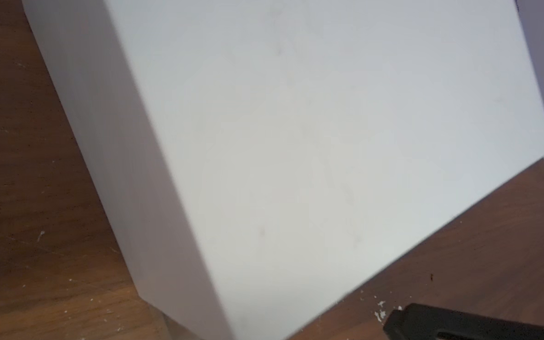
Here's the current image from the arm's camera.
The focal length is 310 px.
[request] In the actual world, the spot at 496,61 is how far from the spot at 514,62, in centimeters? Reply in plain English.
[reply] The straight-line distance between the spot at 496,61 and the spot at 514,62 is 1.2 centimeters.
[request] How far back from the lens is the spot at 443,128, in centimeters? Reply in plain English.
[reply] The z-distance from the camera to the spot at 443,128 is 10.2 centimeters.
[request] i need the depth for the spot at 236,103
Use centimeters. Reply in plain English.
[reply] The distance from the camera to the spot at 236,103 is 6.3 centimeters.
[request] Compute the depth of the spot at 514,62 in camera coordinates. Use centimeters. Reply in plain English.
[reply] The range from the camera to the spot at 514,62 is 13.8 centimeters.
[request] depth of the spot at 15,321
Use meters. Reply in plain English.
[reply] From where the picture was taken, the spot at 15,321 is about 0.137 meters away.
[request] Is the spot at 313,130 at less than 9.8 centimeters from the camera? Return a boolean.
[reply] True
